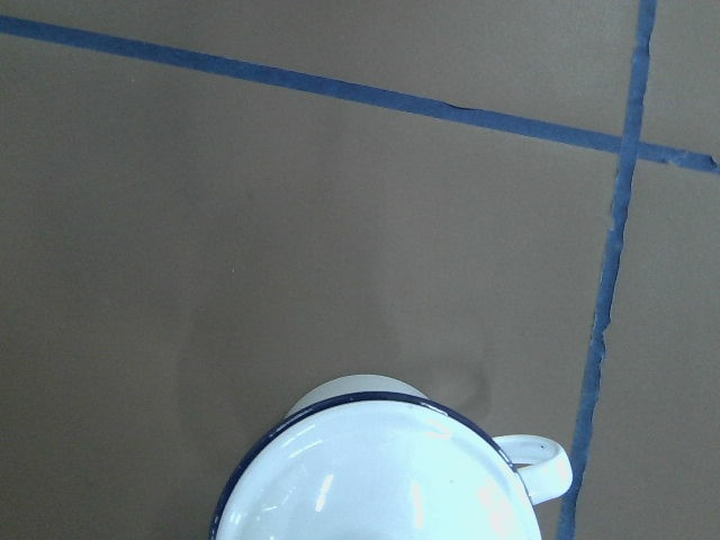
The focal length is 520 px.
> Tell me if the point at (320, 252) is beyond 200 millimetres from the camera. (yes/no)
yes
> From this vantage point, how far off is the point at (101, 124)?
roughly 277 millimetres
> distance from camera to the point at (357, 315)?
roughly 276 millimetres
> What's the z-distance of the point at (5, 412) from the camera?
roughly 267 millimetres
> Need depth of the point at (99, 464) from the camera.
roughly 268 millimetres
